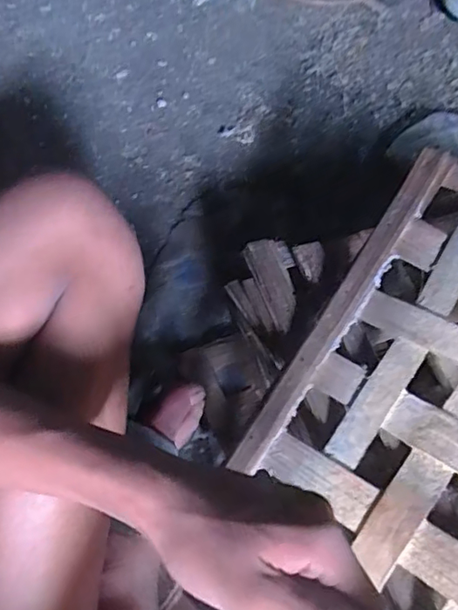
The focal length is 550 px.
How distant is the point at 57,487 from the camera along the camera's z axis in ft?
0.972

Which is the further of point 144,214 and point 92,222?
point 144,214

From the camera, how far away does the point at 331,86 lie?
83.9cm

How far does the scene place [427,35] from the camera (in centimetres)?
93.8

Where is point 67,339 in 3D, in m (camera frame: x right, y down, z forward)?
(-0.117, 0.025, 0.381)

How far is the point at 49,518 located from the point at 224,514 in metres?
0.134

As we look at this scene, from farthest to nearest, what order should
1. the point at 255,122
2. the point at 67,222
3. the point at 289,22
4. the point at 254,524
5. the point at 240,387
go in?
the point at 289,22 → the point at 255,122 → the point at 240,387 → the point at 67,222 → the point at 254,524

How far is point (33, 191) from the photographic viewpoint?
38.1cm

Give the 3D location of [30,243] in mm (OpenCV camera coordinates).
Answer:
(-138, -43, 363)

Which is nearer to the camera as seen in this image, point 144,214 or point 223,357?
point 223,357

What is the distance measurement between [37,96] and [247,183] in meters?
0.327

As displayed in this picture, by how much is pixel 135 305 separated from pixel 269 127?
448mm

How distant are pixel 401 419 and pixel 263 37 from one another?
67.7 centimetres

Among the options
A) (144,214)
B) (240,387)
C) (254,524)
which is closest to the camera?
(254,524)

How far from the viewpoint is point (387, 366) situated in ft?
1.513

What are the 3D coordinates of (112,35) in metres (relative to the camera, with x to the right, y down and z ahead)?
(-0.186, -0.428, 0.843)

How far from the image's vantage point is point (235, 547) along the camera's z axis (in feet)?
0.882

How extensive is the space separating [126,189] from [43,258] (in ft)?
1.148

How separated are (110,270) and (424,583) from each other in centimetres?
30.6

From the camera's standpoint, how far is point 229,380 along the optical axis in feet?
1.895

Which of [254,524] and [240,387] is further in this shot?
[240,387]

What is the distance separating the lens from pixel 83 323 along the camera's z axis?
38.8 cm

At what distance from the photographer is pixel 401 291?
53.3cm
